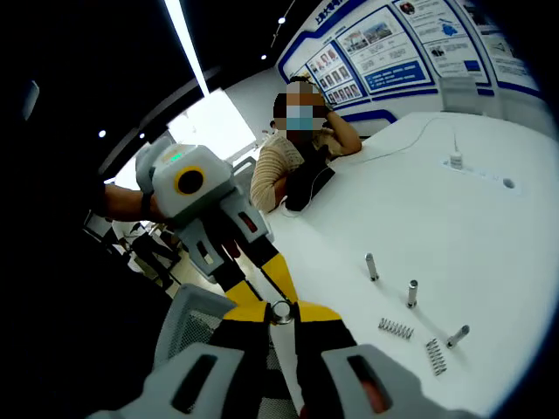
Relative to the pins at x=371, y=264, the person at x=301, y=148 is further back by 52 cm.
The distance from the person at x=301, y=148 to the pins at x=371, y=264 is 64 cm.
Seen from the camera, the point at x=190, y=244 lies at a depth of 16 cm.
